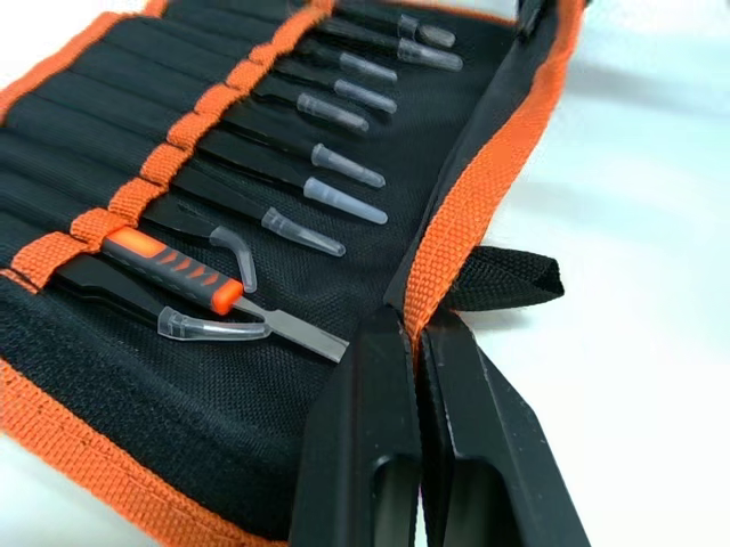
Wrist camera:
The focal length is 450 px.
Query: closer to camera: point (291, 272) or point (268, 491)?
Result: point (268, 491)
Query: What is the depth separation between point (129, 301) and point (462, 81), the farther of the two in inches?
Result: 2.7
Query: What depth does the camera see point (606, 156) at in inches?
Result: 6.7
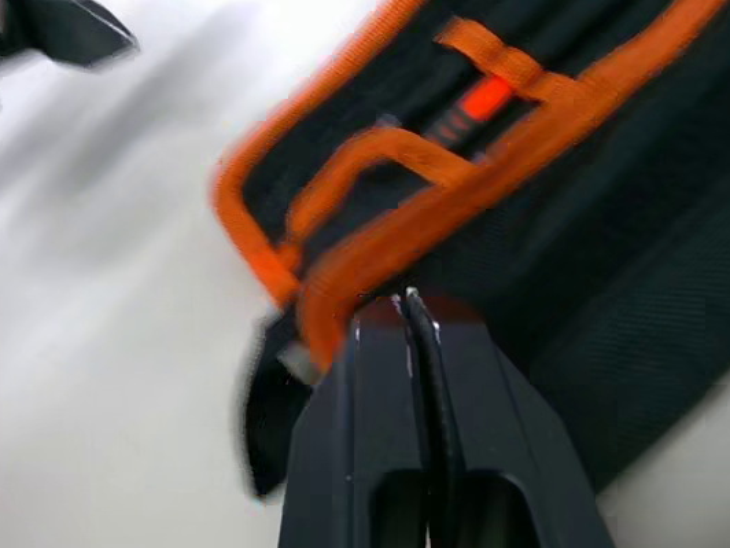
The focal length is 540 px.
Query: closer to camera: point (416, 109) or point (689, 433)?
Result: point (689, 433)
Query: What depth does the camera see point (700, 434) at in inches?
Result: 3.5
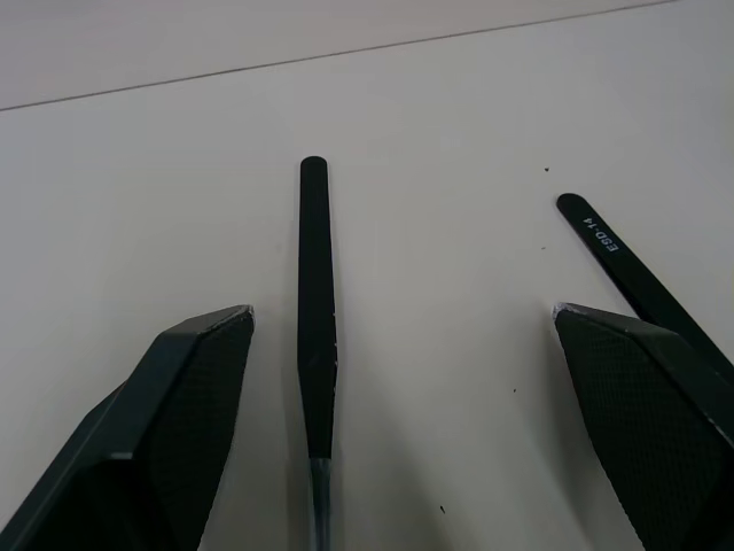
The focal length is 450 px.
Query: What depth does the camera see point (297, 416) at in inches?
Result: 3.6
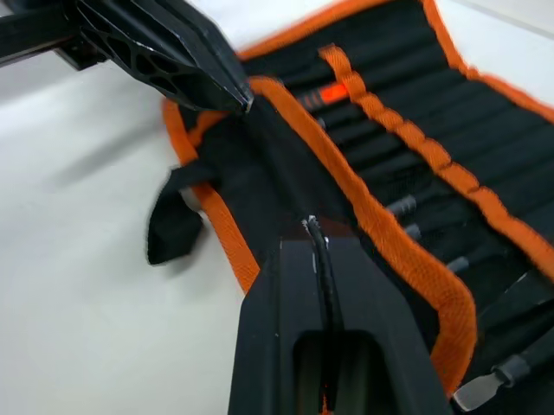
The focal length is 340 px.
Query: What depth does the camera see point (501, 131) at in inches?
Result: 6.4
